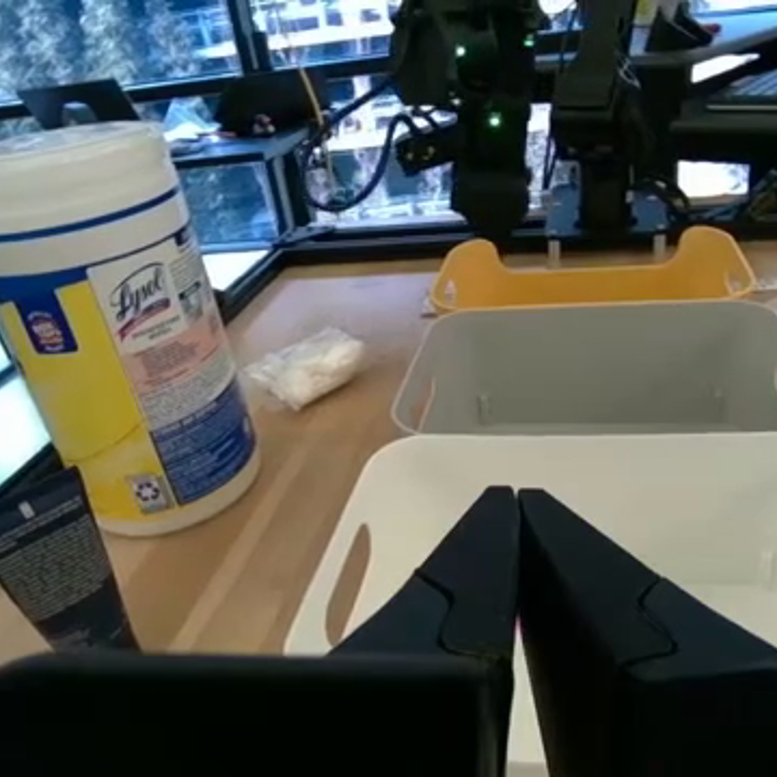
Hand placement for shoving the small dark tube at pixel (31, 536) away from the gripper: left or right side of it, from the camera's view?
Right
Suppose the white tray at pixel (745, 510) gets bumped rightward in the photo. Does that move it toward the centre?
No
